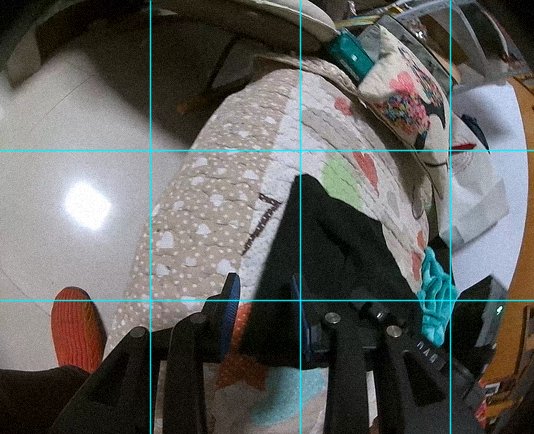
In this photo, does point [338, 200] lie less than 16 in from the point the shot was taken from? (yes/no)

yes

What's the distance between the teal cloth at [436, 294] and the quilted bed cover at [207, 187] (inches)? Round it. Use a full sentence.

The 3D distance between the teal cloth at [436, 294] and the quilted bed cover at [207, 187] comes to 24 in.

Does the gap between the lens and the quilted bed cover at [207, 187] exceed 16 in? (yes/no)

no

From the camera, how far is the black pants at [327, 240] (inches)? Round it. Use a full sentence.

The camera is separated from the black pants at [327, 240] by 8 in.

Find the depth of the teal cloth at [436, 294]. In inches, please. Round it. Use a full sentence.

The photo places the teal cloth at [436, 294] at a depth of 16 in.

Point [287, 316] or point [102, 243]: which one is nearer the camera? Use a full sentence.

Measured from the camera, the closer of point [287, 316] and point [102, 243] is point [287, 316].

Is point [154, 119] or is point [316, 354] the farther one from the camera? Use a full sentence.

Of point [154, 119] and point [316, 354], the camera is farther from point [154, 119].

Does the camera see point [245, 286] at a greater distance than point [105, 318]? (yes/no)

no

